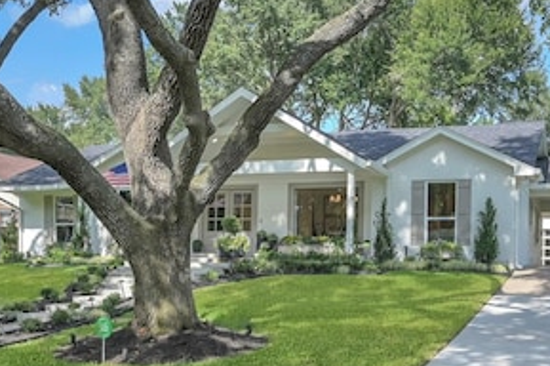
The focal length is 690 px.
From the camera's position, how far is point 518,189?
60.5 feet

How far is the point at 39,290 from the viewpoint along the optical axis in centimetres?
1483

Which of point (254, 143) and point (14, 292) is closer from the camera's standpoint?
point (254, 143)

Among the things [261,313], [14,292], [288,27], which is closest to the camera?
[261,313]

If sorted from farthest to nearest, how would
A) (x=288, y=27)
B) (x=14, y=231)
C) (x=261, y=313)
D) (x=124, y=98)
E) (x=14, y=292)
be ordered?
(x=288, y=27), (x=14, y=231), (x=14, y=292), (x=261, y=313), (x=124, y=98)

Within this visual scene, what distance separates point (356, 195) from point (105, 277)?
26.6ft

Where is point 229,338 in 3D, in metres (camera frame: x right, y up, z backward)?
(-0.55, -1.88, -8.38)

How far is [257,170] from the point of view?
19511 mm

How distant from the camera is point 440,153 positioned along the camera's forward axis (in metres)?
19.3

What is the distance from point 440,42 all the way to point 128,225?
27485 millimetres

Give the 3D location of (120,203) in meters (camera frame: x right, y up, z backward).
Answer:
(-1.74, -0.23, -7.88)

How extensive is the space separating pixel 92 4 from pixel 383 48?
2813cm

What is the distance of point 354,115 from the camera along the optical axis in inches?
1474

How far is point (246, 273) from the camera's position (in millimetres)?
17385

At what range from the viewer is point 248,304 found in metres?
12.3

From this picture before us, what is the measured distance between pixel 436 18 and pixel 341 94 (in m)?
5.96

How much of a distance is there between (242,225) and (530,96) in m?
20.9

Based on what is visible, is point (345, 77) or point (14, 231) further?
point (345, 77)

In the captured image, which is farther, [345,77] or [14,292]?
[345,77]

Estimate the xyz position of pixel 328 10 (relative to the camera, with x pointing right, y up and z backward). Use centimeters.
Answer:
(264, 845, -3389)

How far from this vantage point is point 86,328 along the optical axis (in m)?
10.1

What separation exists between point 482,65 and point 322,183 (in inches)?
633

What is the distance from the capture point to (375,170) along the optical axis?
62.1 feet
